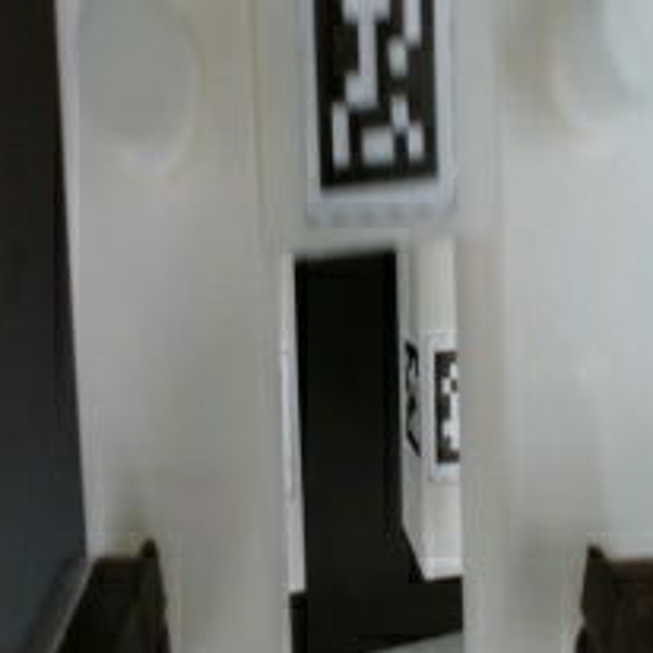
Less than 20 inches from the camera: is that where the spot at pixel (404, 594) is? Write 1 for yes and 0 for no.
1
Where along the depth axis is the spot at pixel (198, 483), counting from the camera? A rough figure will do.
3 inches.
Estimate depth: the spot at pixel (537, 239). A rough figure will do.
The depth is 3 inches.
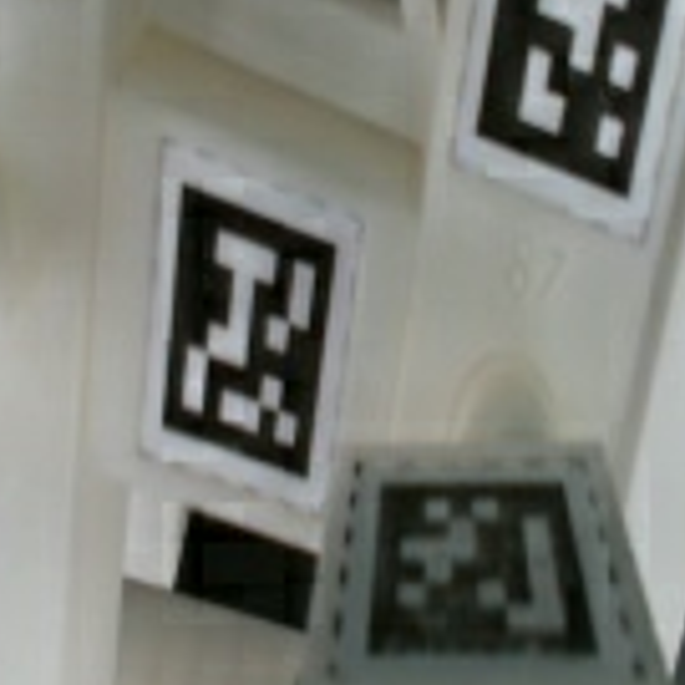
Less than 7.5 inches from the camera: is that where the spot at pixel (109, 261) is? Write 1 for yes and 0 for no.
1
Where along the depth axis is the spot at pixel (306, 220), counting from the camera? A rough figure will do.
4 inches.
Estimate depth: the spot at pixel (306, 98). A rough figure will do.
The depth is 4 inches.
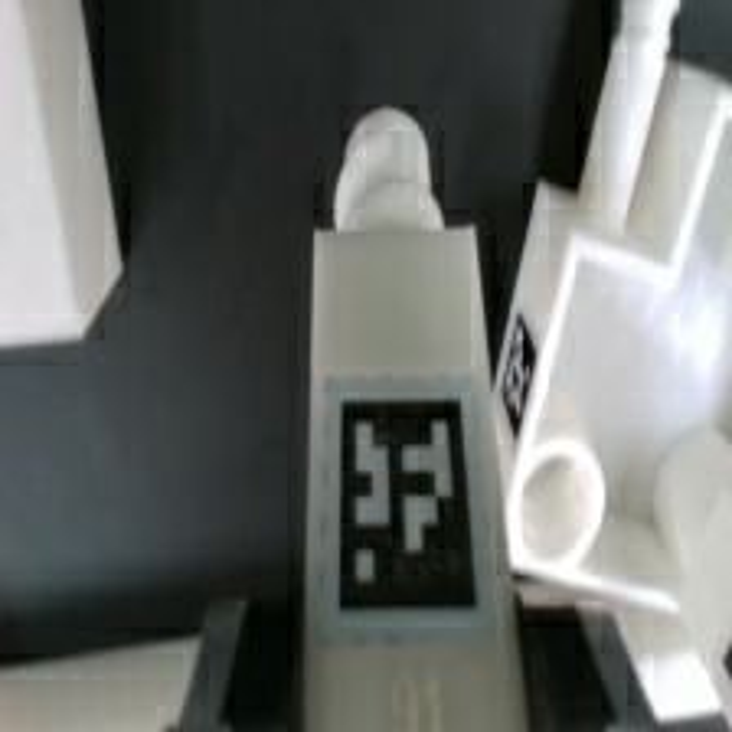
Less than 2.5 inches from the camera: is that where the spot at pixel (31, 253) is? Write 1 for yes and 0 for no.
0
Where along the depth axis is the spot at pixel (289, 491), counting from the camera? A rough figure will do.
8 inches.
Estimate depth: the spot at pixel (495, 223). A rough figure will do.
The depth is 7 inches.
